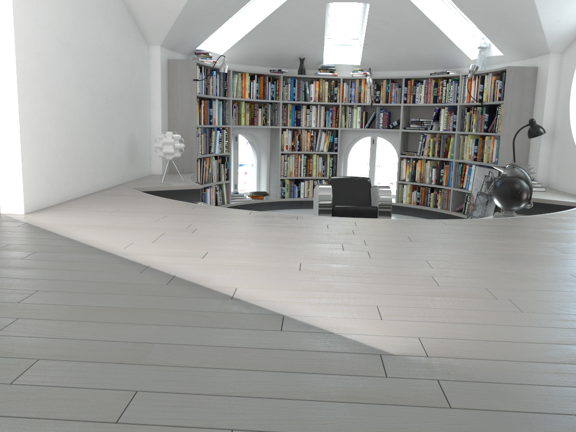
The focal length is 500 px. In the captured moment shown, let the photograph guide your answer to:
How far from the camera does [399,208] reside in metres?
7.58

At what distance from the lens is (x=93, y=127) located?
4334 millimetres

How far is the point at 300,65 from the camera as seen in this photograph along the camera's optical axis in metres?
7.54

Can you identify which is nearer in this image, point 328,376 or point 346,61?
point 328,376

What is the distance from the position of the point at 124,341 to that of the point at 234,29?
236 inches

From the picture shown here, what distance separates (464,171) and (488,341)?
218 inches

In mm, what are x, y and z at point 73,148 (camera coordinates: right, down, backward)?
(-1715, -418, -3985)

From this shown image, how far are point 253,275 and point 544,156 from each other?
4700 mm

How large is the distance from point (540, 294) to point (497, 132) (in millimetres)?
4460

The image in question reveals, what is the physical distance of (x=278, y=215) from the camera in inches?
140

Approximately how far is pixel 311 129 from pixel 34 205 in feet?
16.1

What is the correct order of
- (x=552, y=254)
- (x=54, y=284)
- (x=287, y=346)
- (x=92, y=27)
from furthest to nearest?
(x=92, y=27) > (x=552, y=254) > (x=54, y=284) > (x=287, y=346)

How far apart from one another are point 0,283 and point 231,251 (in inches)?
40.2

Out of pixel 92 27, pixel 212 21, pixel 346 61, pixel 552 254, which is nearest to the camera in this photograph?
pixel 552 254

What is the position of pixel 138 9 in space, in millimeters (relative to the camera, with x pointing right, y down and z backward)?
(-1508, -1937, -5036)

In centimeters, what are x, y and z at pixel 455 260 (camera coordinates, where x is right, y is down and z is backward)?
(84, 29, -248)

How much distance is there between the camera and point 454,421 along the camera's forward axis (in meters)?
1.12

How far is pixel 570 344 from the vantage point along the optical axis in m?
1.54

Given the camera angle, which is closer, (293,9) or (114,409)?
(114,409)

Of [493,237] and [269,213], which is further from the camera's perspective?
[269,213]

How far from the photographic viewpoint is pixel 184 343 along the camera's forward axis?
1476mm

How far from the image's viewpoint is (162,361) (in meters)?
1.36

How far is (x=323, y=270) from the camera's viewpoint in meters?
2.25
